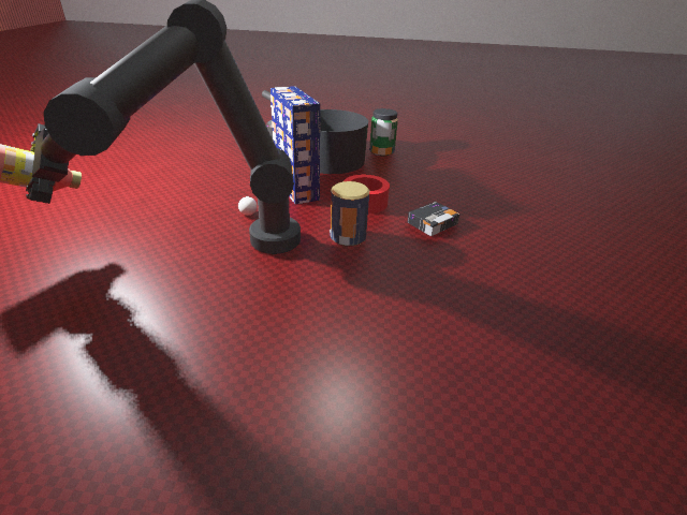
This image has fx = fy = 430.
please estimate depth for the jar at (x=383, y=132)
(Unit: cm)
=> ~123.2 centimeters.
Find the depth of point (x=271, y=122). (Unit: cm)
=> ~110.8 centimeters.
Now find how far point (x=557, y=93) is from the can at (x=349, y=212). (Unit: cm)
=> ~167.8 centimeters.
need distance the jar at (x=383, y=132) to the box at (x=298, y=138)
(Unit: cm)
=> ~38.8 centimeters.
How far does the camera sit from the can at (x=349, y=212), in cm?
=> ~81.8 centimeters.
